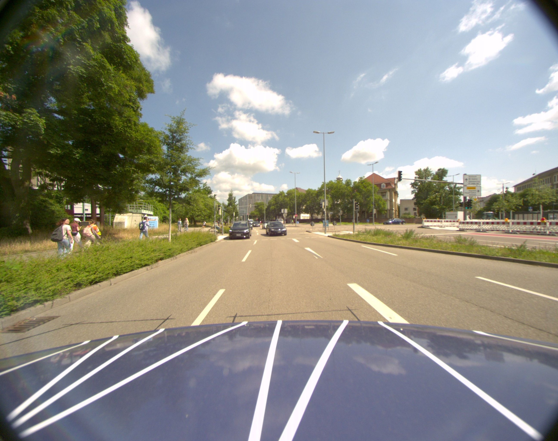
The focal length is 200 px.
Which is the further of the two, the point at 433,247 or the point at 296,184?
the point at 296,184

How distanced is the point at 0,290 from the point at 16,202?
53.0 feet

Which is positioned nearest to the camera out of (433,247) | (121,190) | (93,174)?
(433,247)

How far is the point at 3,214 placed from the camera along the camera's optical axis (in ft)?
50.7

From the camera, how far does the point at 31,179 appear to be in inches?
535

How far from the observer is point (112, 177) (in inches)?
465

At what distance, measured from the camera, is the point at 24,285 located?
3784 mm

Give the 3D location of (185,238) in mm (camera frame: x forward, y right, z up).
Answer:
(11834, -5687, -956)

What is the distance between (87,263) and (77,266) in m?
0.30

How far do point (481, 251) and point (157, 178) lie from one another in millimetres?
14357

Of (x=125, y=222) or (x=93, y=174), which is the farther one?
(x=125, y=222)

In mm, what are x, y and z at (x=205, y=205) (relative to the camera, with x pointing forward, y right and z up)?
(44428, -16951, 3778)

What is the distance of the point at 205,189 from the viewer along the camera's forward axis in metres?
65.2

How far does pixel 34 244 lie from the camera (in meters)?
10.6

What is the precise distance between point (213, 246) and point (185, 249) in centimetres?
410

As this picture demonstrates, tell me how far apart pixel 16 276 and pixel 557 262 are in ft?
44.3

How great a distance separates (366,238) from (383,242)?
1.59m

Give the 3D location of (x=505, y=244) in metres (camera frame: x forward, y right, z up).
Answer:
(10.81, 12.45, -1.20)

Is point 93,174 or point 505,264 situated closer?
point 505,264

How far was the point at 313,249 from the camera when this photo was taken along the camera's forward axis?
10825mm

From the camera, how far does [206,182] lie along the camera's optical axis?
212 feet

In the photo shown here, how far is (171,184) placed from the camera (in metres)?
9.13

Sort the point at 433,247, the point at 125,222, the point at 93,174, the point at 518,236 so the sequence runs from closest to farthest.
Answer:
the point at 433,247
the point at 93,174
the point at 518,236
the point at 125,222
